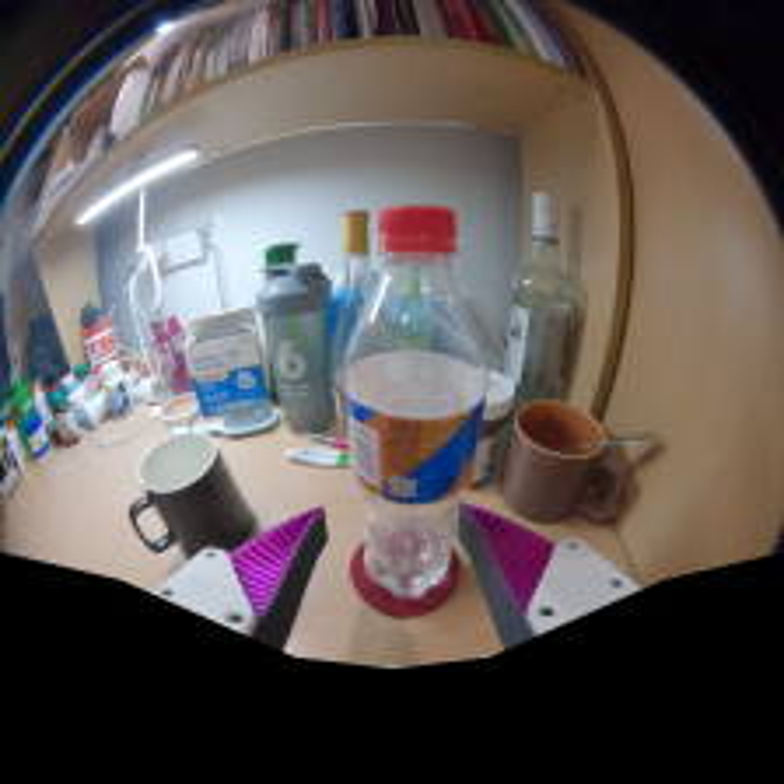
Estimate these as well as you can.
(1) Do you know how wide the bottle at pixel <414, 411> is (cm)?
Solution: 5.4
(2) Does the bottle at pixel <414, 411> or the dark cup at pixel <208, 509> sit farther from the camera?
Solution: dark cup
